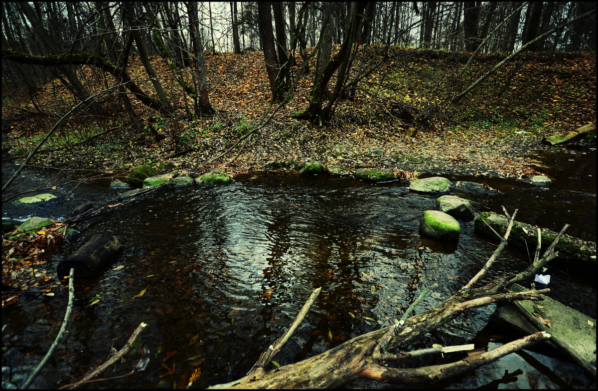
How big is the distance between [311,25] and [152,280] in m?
13.7

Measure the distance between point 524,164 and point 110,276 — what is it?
1168cm

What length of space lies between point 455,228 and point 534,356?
2.37 m

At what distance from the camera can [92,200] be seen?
23.4ft

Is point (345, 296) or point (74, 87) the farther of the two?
point (74, 87)

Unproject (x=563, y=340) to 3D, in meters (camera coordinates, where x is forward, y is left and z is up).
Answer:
(2.73, -2.73, -1.50)

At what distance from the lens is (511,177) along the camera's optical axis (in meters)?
7.85

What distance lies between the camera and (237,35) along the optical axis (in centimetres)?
1970

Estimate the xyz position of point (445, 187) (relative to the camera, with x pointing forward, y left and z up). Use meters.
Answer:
(7.11, -3.94, 0.22)

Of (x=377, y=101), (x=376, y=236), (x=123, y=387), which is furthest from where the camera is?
(x=377, y=101)

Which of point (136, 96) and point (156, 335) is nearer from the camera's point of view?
point (156, 335)

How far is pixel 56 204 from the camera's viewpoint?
22.7 feet

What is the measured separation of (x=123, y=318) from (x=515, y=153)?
12809 mm

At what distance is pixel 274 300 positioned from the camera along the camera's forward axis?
3.65 m

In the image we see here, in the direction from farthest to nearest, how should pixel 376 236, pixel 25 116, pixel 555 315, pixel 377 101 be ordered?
pixel 377 101, pixel 25 116, pixel 376 236, pixel 555 315

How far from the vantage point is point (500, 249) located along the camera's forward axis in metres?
3.74

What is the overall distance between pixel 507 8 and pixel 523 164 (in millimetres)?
17351

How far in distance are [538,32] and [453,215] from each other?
19299 mm

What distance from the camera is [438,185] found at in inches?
281

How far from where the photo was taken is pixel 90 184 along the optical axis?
27.9 ft

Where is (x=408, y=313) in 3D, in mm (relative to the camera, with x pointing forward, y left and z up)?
(2668, -1103, -1189)

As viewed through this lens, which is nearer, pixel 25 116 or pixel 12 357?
pixel 12 357

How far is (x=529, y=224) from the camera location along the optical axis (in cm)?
494
